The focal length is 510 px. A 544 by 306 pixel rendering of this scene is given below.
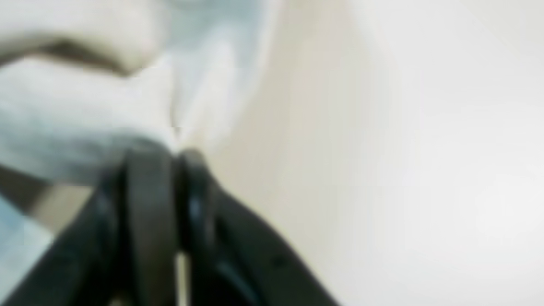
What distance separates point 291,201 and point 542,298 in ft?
0.299

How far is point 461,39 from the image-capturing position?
189mm

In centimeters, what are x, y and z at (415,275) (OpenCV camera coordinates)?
(4.7, 4.1, 17.7)

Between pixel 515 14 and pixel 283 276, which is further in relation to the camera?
pixel 515 14

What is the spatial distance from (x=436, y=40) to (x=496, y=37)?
2.0 centimetres

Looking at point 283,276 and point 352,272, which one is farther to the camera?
point 352,272

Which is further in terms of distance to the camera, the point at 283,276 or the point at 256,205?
the point at 256,205

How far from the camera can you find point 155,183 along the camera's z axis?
9.5 cm

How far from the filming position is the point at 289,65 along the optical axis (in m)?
0.176

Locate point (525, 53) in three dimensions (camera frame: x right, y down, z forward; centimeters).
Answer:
(8.2, -3.1, 19.3)

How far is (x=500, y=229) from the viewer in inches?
7.25

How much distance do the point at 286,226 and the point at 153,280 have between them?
86 millimetres

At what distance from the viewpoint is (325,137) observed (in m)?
0.175

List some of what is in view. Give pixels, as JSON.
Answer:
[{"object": "shirt", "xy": [98, 112]}]

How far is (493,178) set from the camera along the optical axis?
7.30 inches

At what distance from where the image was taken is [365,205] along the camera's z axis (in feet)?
0.577

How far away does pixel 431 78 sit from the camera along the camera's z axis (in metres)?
0.185

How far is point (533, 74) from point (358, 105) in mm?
60
